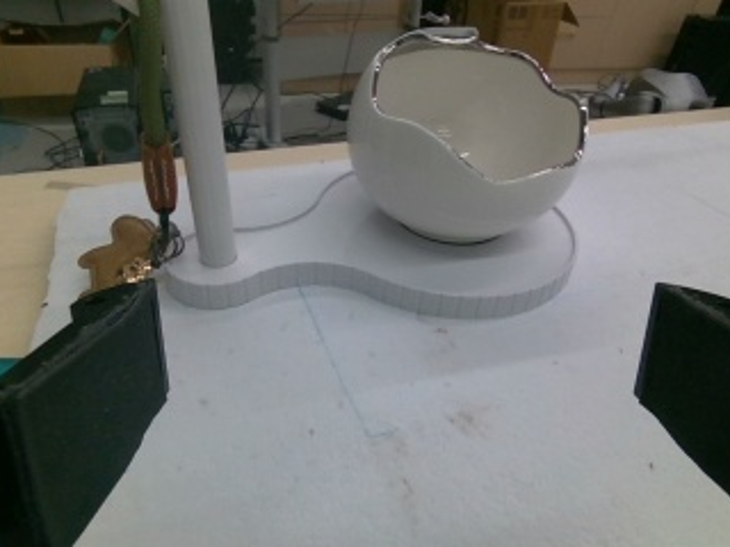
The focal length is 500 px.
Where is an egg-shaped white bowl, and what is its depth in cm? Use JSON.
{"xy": [466, 131], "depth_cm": 33.6}
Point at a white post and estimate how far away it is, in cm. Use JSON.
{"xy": [188, 42], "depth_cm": 20.3}
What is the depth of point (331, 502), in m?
0.18
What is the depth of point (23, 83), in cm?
211.4
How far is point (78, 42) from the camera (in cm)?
215.9
